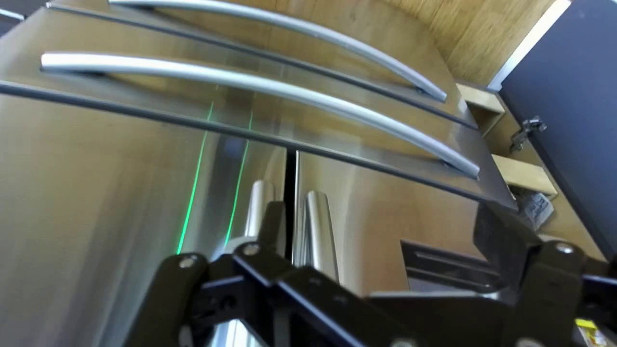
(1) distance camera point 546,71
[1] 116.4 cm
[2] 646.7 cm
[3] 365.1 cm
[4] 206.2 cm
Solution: [1] 116.4 cm
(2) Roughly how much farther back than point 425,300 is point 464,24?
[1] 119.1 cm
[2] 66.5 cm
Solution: [1] 119.1 cm
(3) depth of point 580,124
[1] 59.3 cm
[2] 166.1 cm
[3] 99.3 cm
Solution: [3] 99.3 cm
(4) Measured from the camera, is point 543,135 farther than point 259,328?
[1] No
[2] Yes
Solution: [2] Yes
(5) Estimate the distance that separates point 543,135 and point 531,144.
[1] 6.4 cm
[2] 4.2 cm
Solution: [2] 4.2 cm
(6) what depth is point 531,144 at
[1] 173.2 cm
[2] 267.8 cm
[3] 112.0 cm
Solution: [3] 112.0 cm
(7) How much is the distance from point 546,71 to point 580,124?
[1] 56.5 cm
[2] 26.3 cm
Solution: [2] 26.3 cm
